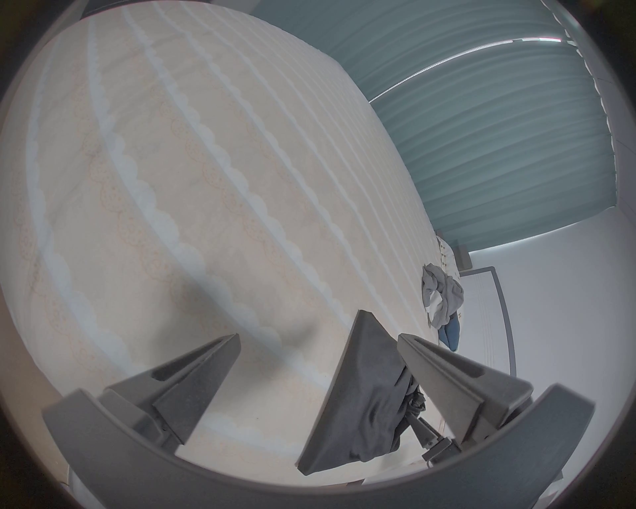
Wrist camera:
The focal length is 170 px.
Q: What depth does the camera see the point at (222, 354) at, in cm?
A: Its depth is about 7.2cm.
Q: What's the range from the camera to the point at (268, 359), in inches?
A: Roughly 4.8in.
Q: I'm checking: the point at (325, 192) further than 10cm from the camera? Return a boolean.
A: True
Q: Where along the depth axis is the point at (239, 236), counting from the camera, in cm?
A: Close to 13.3cm.
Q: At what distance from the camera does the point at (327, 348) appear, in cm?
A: It's roughly 17.2cm from the lens.
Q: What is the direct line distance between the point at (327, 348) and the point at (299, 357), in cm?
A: About 4.0cm apart.
